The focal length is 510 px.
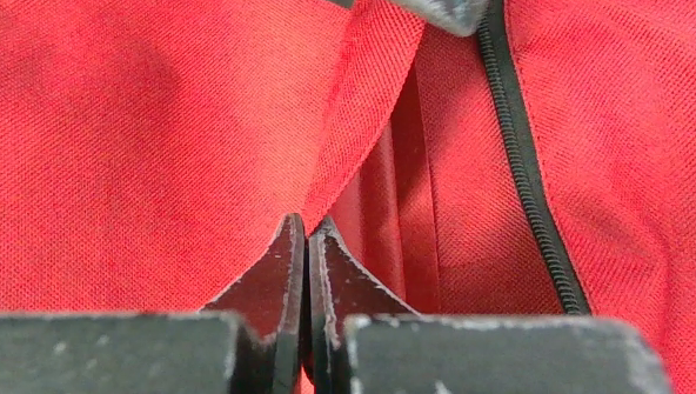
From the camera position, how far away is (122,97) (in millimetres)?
166

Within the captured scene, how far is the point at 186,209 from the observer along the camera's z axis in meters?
0.171

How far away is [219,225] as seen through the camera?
172 millimetres

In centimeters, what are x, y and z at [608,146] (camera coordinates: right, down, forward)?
(8.3, -1.6, 16.7)

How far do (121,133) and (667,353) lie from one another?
0.600ft

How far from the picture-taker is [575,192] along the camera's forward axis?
16.8cm

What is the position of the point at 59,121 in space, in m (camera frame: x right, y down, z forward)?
(-0.093, -0.024, 0.156)

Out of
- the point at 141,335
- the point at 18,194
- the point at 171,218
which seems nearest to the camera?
the point at 141,335

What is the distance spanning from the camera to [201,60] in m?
0.174

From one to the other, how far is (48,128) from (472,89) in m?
0.141

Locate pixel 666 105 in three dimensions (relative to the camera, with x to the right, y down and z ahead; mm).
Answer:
(97, -28, 159)

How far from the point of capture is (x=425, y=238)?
172mm

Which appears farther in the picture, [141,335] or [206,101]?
[206,101]

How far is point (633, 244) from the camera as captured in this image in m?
0.163

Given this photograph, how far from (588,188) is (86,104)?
165mm

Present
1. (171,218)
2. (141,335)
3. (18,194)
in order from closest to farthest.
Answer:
1. (141,335)
2. (18,194)
3. (171,218)

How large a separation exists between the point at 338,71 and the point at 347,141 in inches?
1.42

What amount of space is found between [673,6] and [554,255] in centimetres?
8.6

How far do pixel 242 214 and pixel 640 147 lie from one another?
0.423 feet

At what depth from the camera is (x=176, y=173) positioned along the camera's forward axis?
0.171 m

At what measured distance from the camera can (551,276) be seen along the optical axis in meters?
0.165

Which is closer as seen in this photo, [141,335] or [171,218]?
[141,335]
